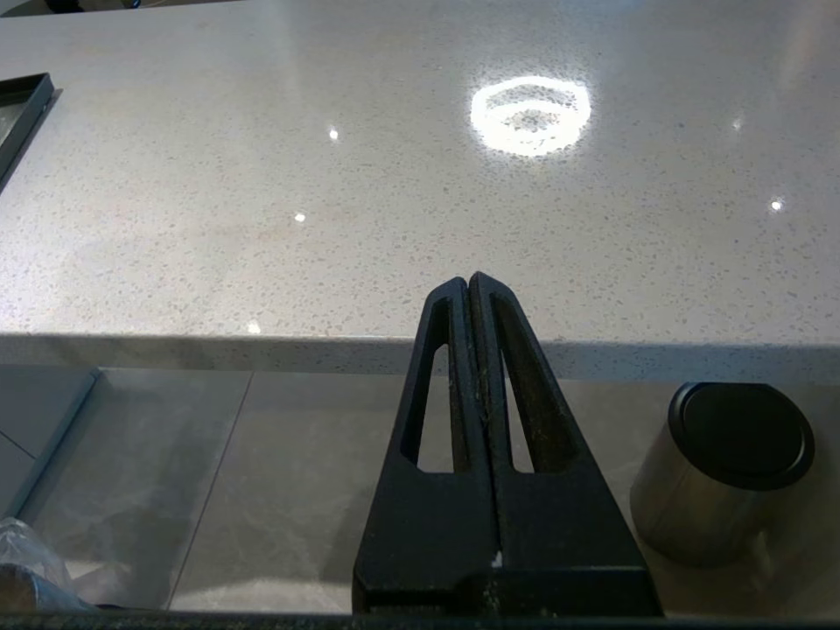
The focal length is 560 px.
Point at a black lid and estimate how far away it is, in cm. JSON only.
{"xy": [742, 436], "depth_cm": 82.5}
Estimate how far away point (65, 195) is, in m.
0.478
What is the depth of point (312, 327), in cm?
34.5
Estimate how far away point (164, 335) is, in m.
0.355
